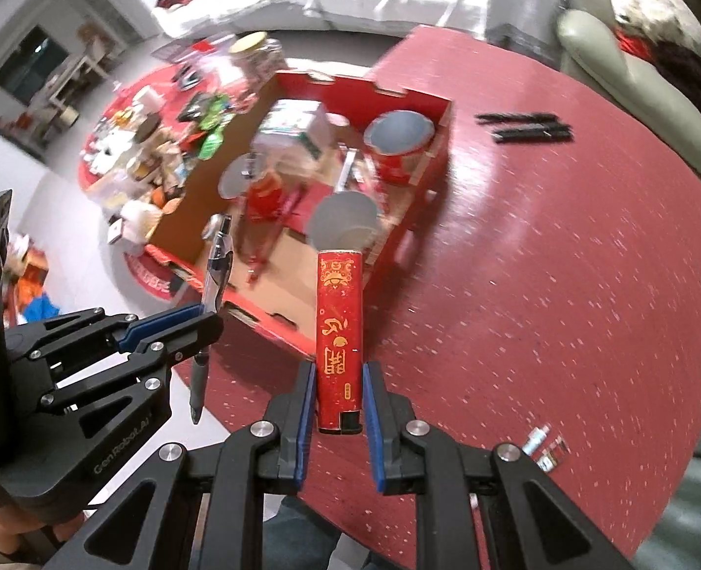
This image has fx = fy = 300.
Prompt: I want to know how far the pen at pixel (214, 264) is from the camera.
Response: The depth is 16.1 centimetres.

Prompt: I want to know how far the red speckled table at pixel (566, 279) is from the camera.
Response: The depth is 25.9 centimetres.

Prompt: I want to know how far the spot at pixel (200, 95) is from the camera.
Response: The depth is 54.8 centimetres.

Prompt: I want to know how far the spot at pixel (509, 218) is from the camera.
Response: The depth is 29.5 centimetres.

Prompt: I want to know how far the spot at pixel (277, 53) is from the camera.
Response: The depth is 60.0 centimetres.

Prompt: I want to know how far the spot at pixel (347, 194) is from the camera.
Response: The depth is 26.2 centimetres.

